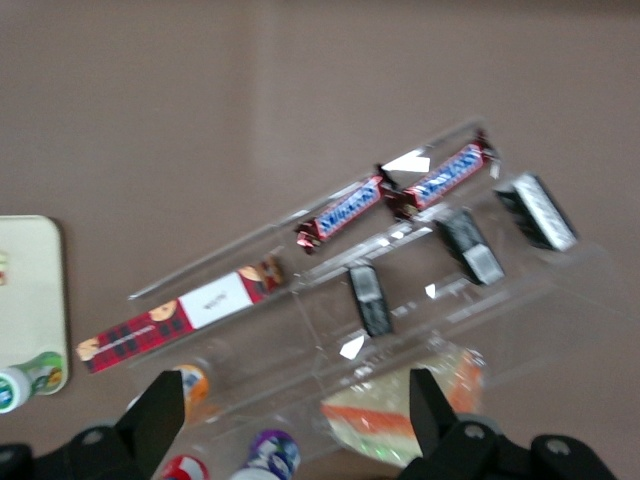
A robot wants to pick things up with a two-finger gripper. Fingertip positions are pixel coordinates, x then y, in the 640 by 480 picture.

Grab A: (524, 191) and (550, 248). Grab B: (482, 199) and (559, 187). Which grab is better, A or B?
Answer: B

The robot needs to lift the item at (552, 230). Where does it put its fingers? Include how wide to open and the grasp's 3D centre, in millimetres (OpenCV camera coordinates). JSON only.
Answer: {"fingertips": [[509, 229], [558, 200]], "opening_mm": 53, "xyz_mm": [204, -25, 374]}

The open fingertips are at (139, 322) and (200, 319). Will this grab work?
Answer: No

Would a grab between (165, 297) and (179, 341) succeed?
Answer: Yes

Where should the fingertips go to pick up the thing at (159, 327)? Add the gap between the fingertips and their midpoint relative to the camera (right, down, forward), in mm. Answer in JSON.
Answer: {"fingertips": [[170, 292], [191, 338]], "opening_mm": 61, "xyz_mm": [-171, 90, 458]}

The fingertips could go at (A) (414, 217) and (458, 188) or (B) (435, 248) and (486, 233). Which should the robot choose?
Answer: B

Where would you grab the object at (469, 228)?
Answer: [[440, 261], [488, 232]]

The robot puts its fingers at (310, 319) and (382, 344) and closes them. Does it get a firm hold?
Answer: No

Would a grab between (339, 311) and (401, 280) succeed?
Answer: Yes

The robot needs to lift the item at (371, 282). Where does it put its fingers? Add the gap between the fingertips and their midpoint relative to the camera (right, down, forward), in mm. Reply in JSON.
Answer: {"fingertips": [[346, 302], [393, 288]], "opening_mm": 51, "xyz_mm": [48, 57, 401]}

